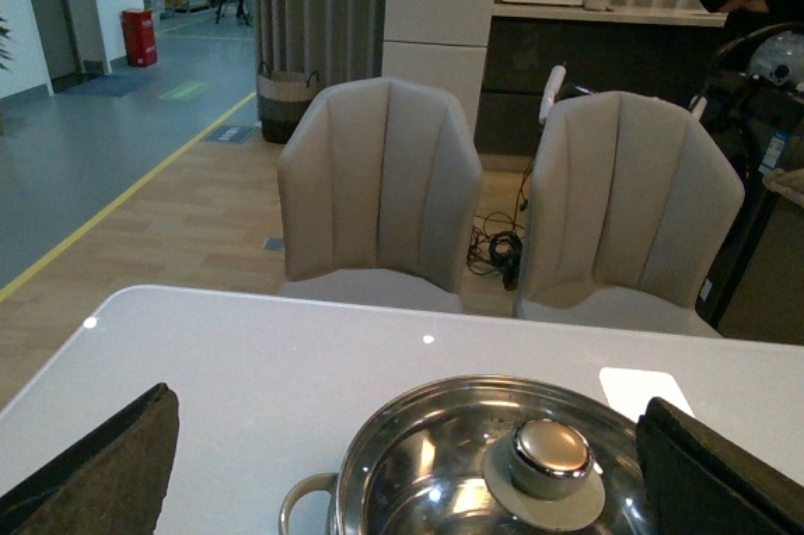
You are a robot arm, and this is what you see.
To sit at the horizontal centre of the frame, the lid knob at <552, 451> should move left.
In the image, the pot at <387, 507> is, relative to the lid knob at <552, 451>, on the left.
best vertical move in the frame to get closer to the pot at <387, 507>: down
